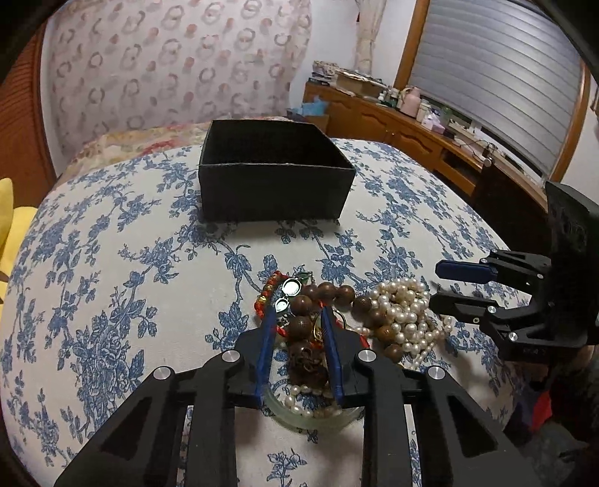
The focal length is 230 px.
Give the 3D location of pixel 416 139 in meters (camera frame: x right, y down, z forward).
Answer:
(0.729, -0.715, 1.168)

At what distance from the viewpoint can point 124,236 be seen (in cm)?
16.1

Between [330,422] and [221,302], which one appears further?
[221,302]

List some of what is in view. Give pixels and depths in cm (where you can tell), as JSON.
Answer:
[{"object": "cluttered wooden sideboard", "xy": [393, 124], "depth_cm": 126.1}, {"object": "brown wooden bead bracelet", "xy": [300, 325]}, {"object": "pale glass bangle", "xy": [312, 422]}, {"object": "red cord bracelet", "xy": [268, 289]}, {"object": "open black box", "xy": [277, 187], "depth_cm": 17.8}, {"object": "blue-flowered cloth", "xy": [112, 262], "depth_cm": 14.2}]

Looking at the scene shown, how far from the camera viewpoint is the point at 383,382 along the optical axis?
0.063 meters

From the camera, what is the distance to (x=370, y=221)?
234 mm

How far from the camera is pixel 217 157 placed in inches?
9.82

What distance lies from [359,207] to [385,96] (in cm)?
186.4

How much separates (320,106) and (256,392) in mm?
2083

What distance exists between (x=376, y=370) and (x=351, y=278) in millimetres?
112

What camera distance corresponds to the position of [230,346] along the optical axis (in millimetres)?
125

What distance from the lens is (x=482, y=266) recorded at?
14.9 cm

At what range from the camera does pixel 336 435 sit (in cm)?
9.8

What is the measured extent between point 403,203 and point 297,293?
0.211 m

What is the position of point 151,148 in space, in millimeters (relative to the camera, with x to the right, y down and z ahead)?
(-720, -519, 861)

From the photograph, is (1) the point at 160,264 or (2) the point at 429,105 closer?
(1) the point at 160,264

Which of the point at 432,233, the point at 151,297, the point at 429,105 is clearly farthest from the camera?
the point at 429,105

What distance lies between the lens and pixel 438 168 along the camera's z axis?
43.50 inches
